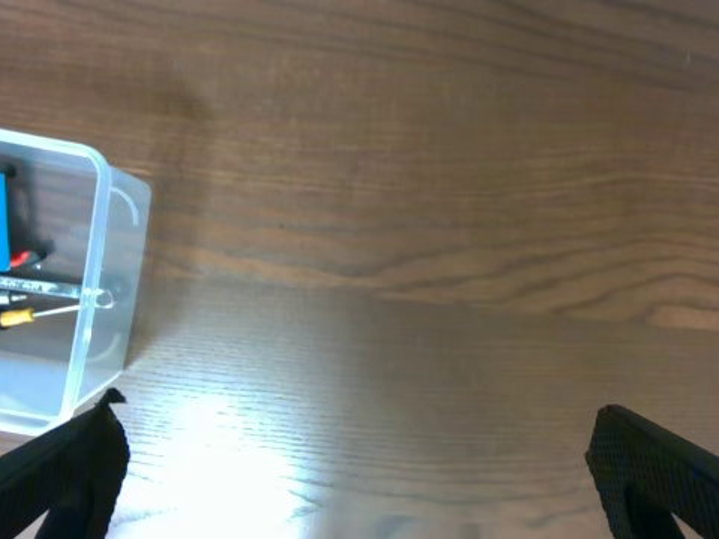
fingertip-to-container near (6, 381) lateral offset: Left: 29.0 centimeters.
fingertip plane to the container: 25.1 centimeters.
